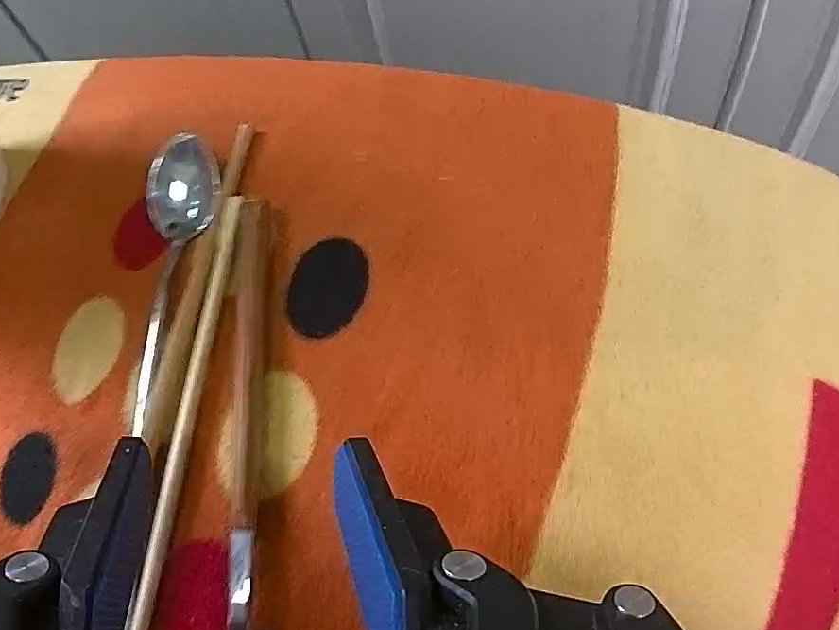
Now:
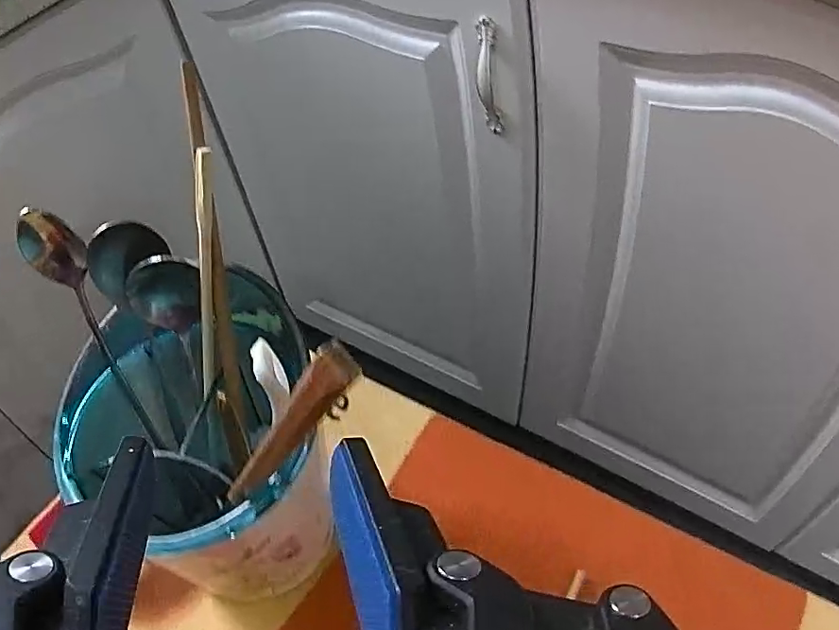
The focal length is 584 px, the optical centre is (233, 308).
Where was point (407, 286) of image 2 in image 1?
[182, 50]
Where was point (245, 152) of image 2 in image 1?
out of view
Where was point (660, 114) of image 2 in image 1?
out of view
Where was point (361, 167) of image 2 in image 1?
out of view
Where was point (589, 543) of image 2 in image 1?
[269, 101]
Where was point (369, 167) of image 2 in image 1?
out of view
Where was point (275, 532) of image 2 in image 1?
out of view
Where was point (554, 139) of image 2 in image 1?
out of view
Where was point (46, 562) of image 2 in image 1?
on the gripper
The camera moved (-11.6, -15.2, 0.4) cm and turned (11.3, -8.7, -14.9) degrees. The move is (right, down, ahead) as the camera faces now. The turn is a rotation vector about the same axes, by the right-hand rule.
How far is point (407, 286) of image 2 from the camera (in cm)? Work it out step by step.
Match in image 1: (182, 50)
Lens distortion: too large to triangulate
Depth ~ 73.6 cm
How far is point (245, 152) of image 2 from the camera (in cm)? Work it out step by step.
Match in image 1: out of view, so can't triangulate
Depth ~ 79.0 cm
